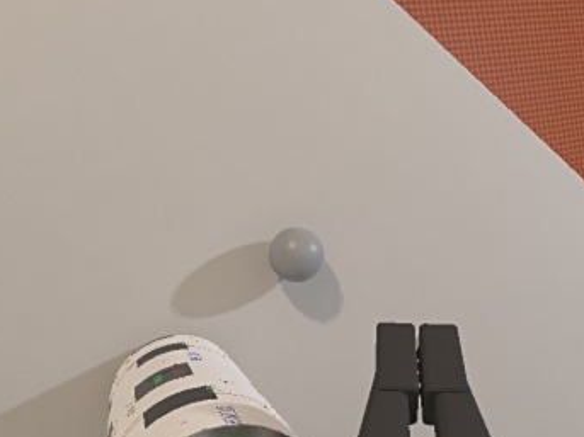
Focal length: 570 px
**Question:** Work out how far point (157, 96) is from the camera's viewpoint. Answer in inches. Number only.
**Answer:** 10.1

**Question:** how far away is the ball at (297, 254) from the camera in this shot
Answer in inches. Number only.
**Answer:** 9.6

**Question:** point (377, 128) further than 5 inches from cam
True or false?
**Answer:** true

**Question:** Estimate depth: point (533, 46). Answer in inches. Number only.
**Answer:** 42.1

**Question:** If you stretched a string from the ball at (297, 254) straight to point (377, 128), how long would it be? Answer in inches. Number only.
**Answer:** 3.2

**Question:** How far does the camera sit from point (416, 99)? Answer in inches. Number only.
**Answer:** 11.4

